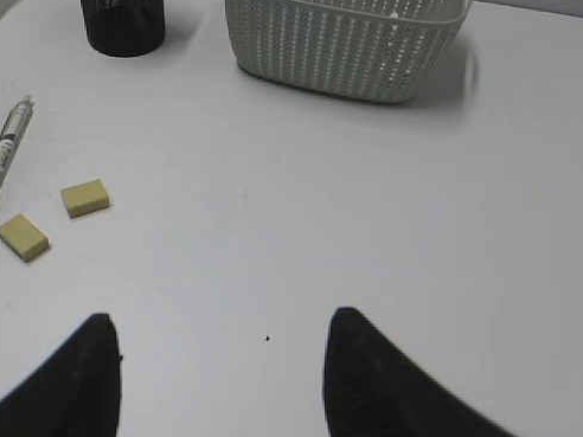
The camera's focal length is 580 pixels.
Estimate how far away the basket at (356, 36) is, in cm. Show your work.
True span ≈ 18.2 cm
Edges: (230, 38), (454, 38)
Span in pixels = 454 - 230 = 224 px
Distance from the camera = focal length · true span / span in pixels = 580 · 18.2 / 224 = 47.1 cm
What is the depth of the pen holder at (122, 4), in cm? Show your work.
True span ≈ 7.1 cm
Edges: (83, 15), (162, 15)
Span in pixels = 162 - 83 = 79 px
Distance from the camera = focal length · true span / span in pixels = 580 · 7.1 / 79 = 52.1 cm
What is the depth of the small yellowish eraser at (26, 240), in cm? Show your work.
True span ≈ 3.3 cm
Edges: (7, 221), (40, 254)
Span in pixels = √((40 - 7)² + (254 - 221)²) = 47 px
Distance from the camera = focal length · true span / span in pixels = 580 · 3.3 / 47 = 40.7 cm
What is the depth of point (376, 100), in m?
0.503
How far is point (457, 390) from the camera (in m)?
0.346
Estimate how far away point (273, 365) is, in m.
0.353
